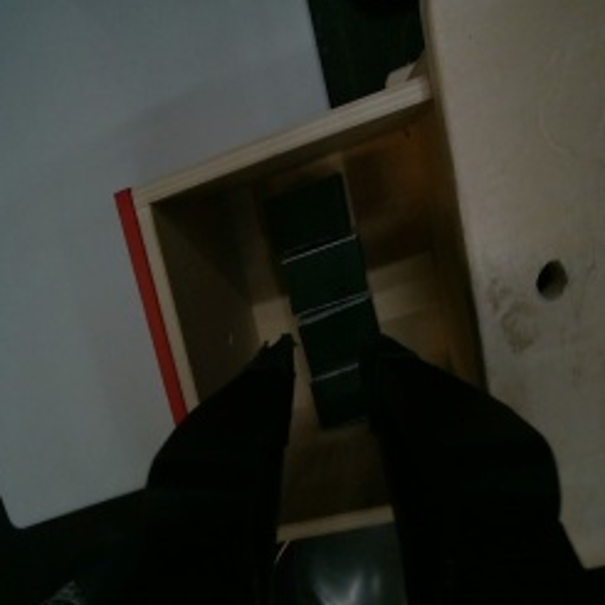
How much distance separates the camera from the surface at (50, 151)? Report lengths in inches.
8.2

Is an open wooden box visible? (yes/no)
Yes.

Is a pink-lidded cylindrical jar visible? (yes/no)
No.

